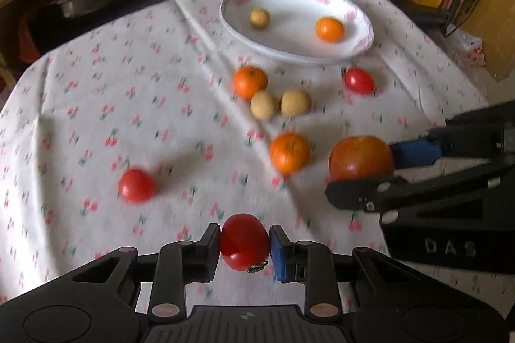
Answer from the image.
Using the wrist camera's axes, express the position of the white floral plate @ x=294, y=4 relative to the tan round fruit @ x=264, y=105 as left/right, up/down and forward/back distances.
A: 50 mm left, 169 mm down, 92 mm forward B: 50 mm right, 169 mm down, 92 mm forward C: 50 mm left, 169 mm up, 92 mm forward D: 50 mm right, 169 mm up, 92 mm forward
D: 50 mm right, 169 mm up, 92 mm forward

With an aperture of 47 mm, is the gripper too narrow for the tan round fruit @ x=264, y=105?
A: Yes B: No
B: No

